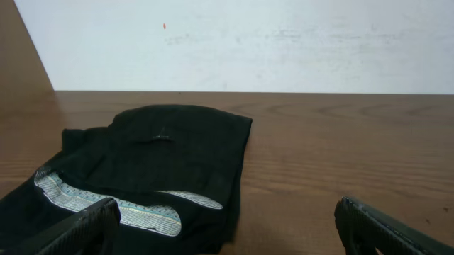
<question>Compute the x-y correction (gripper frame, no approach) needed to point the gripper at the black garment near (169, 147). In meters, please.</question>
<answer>Shift 0.082 m left and 0.094 m down.</answer>
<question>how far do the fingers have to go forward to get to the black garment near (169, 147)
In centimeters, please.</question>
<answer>Around 20.6 cm forward.</answer>
